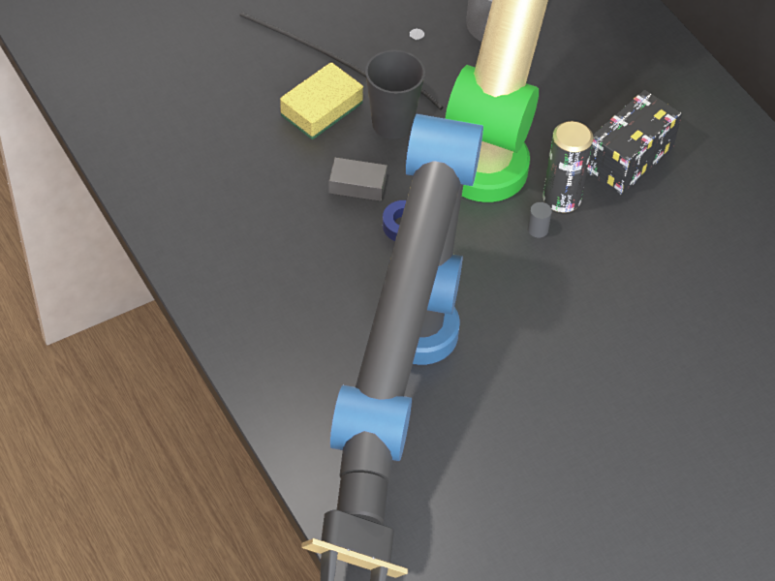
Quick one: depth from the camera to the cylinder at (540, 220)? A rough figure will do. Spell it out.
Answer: Two hundred twenty-eight centimetres.
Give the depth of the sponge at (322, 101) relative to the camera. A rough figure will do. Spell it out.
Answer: Two hundred forty centimetres.
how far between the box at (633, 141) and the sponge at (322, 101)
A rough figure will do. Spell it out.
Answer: Forty-four centimetres.
